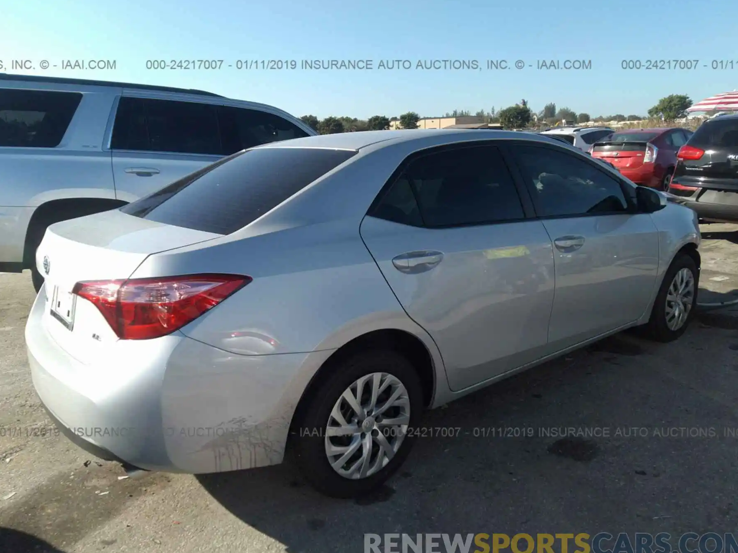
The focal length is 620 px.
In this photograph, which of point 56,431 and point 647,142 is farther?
point 647,142

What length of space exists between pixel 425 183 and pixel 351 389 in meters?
1.09

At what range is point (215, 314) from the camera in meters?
2.27

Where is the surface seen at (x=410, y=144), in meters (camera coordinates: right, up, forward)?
(0.21, 0.67, 3.13)

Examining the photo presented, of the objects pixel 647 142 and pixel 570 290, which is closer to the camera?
pixel 570 290

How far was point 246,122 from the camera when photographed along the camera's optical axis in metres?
6.23

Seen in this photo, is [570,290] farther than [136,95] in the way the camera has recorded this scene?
No

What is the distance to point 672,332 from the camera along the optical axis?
466 centimetres

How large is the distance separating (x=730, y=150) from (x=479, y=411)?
5.99 meters

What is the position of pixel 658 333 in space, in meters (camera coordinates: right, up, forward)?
(2.16, -0.42, 4.59)

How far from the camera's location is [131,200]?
527cm

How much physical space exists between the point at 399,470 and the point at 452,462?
0.28 metres

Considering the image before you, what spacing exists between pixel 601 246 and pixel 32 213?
4.25m

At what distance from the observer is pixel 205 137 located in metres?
5.96

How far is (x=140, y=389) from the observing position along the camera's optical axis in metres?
2.23

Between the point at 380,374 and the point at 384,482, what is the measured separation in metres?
0.56

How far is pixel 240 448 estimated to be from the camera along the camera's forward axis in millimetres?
2427

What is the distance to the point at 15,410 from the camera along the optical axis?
3.70 metres

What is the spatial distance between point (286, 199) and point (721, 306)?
4616 millimetres

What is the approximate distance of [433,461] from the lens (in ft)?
10.3

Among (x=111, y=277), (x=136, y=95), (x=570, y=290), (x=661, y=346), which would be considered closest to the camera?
(x=111, y=277)

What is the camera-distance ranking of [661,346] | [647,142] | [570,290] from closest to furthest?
[570,290] < [661,346] < [647,142]

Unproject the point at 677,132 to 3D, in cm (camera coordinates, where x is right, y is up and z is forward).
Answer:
(639, 298, 1278)
